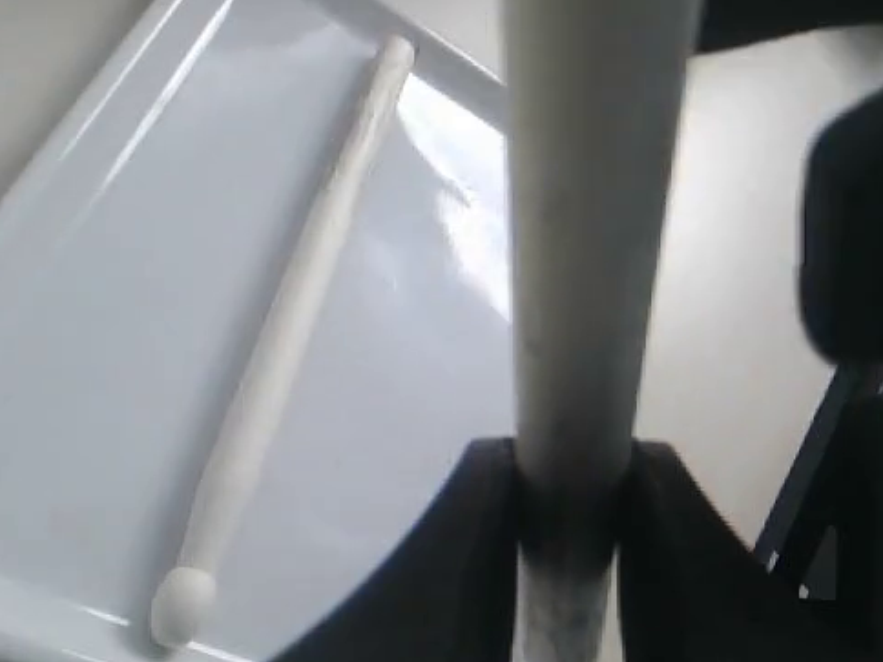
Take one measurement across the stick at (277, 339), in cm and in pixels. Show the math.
Real size ≈ 1.4 cm
Edge pixels: (259, 332), (303, 349)
Apparent size = √((303 - 259)² + (349 - 332)²) = 47 px
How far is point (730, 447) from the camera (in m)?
0.381
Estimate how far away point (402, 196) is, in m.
0.336
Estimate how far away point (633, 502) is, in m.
0.100
